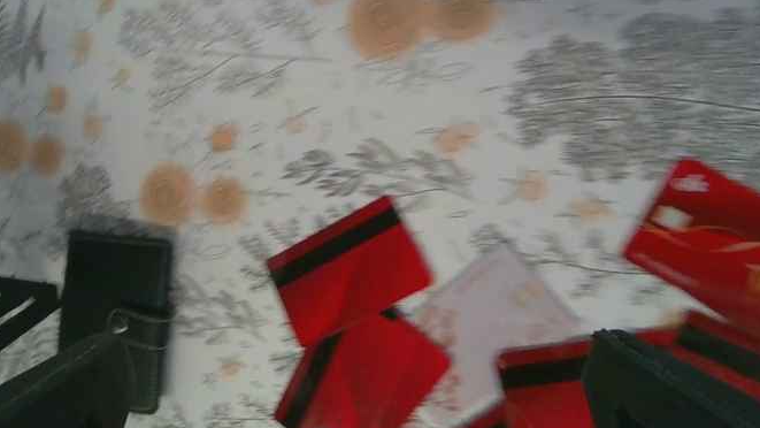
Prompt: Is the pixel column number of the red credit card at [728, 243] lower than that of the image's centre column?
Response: no

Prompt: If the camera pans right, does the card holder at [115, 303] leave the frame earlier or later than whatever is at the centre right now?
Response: earlier

